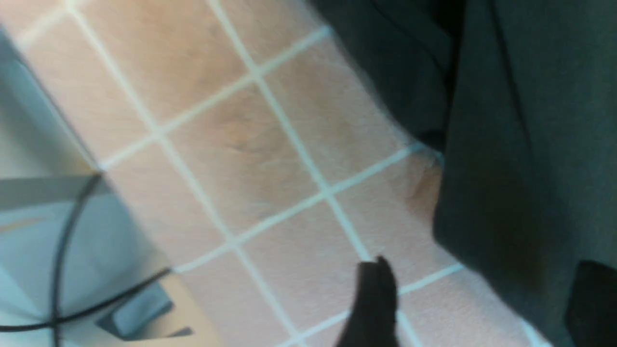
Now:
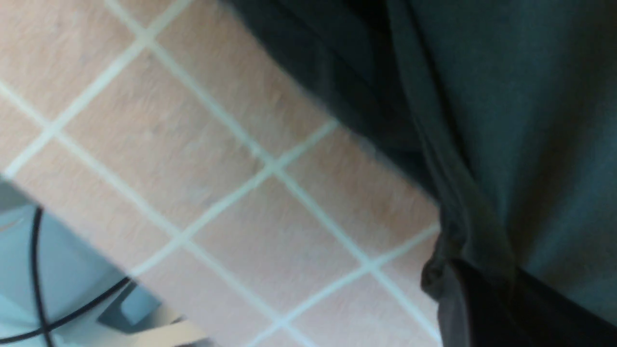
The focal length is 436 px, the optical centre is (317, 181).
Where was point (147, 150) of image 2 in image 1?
[228, 161]
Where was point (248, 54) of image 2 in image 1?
[330, 100]
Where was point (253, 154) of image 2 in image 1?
[313, 179]
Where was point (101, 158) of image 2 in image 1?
[189, 162]
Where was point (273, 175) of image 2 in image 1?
[324, 200]
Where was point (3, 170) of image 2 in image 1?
[101, 160]
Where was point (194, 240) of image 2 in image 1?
[242, 247]
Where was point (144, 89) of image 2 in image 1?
[241, 113]
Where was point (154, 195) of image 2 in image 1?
[222, 201]
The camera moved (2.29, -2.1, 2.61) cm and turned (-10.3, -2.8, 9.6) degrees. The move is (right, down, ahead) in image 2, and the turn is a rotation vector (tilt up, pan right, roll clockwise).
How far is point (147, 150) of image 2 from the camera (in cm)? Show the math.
Same point in image 1: (228, 161)
Lens distortion: small
With the camera's turn undone = (228, 161) rotated by (10.3, 2.8, -9.6) degrees = (240, 96)
Parallax in x = 240 - 147 = 93 px
Pixels from centre = 240 - 317 = -77 px
Depth = (focal length · move right - pixels from centre · move ahead) / parallax = (436 · 2.29 - (-77) · 2.61) / 93 = (998.44 - (-200.97)) / 93 = 1199.41 / 93 = 12.9 cm
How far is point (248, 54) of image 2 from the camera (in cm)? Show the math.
Same point in image 1: (330, 100)
Lens distortion: small
With the camera's turn undone = (330, 100) rotated by (10.3, 2.8, -9.6) degrees = (331, 12)
Parallax in x = 331 - 248 = 83 px
Pixels from centre = 331 - 317 = 14 px
Depth = (focal length · move right - pixels from centre · move ahead) / parallax = (436 · 2.29 - 14 · 2.61) / 83 = (998.44 - 36.54) / 83 = 961.9 / 83 = 11.6 cm
